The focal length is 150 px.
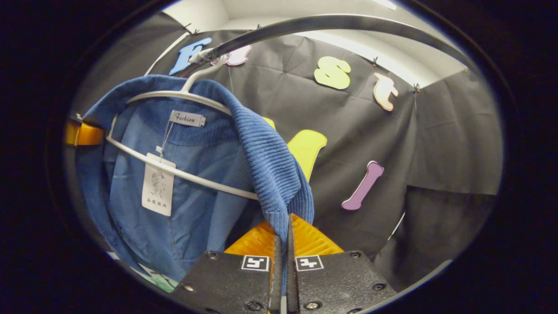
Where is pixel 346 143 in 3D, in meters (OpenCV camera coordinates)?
(0.301, -0.068, 0.611)

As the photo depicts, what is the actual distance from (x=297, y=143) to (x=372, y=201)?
543mm

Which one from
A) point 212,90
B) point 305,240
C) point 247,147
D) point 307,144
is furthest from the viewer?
point 307,144

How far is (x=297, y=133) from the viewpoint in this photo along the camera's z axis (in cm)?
58.4

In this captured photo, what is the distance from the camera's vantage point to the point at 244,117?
0.112 metres

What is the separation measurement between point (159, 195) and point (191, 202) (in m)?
0.051

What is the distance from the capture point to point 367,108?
61.7 cm

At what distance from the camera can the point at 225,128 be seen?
5.73 inches

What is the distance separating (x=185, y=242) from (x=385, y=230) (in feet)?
3.449

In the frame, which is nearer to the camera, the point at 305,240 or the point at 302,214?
the point at 305,240

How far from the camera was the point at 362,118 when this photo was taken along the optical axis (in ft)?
2.016

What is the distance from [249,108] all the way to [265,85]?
0.141 m

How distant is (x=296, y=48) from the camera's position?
23.08 inches

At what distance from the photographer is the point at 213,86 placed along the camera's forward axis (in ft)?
0.415

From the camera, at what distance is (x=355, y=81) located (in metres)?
0.612

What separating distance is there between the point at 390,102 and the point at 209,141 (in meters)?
0.937

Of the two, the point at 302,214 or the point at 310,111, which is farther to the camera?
the point at 310,111

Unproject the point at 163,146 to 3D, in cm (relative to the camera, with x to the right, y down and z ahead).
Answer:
(-14.0, -1.4, 13.8)

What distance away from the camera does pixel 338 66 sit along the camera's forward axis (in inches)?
23.72

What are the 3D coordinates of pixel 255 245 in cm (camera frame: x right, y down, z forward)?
(-1.6, 6.6, 8.0)

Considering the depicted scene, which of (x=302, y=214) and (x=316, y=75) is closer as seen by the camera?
(x=302, y=214)

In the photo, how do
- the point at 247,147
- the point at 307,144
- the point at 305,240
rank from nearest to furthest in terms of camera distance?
the point at 305,240 < the point at 247,147 < the point at 307,144

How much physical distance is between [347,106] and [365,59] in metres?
0.495
